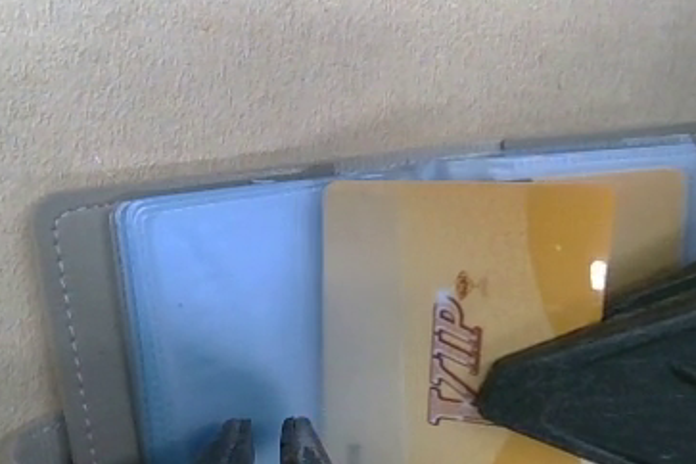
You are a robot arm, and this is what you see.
fingertip plane to the gold rectangular credit card located at (x=447, y=275)	24 mm.
the gold rectangular credit card located at (x=447, y=275) left-right relation to gripper	Right.
